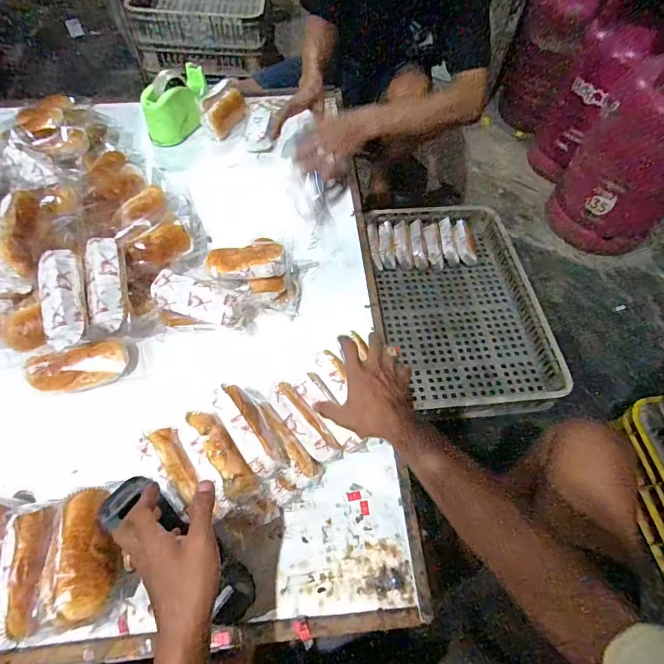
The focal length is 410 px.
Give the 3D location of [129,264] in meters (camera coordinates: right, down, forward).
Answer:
(-0.338, -0.113, 0.683)

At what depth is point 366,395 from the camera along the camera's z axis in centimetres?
50.7

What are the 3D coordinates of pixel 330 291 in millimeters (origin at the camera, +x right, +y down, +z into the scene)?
(-3, -80, 803)

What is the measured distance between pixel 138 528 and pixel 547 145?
5.149 feet

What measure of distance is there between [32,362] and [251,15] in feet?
4.05

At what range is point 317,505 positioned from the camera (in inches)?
23.80

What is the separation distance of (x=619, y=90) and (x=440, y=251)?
0.66m

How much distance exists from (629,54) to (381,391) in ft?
4.08

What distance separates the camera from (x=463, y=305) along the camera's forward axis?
1139 mm

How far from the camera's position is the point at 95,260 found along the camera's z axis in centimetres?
63.7

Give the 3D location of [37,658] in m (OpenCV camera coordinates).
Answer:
(-0.350, 0.388, 0.486)

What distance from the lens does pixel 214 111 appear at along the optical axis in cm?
100.7

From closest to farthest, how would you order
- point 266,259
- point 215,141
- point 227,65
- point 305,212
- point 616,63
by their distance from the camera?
point 266,259, point 305,212, point 215,141, point 616,63, point 227,65

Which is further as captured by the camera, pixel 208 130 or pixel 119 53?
pixel 119 53

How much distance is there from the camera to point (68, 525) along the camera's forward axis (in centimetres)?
49.5

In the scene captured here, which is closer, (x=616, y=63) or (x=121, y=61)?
(x=616, y=63)

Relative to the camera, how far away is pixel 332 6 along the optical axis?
98.0cm

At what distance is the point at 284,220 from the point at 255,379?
1.204 ft

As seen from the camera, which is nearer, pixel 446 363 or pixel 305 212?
pixel 305 212

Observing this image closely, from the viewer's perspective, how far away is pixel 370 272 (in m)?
0.81

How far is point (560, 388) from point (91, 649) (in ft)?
3.19

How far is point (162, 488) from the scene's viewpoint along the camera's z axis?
49.6cm

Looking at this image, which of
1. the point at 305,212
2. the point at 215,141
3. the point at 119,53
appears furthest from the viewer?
the point at 119,53
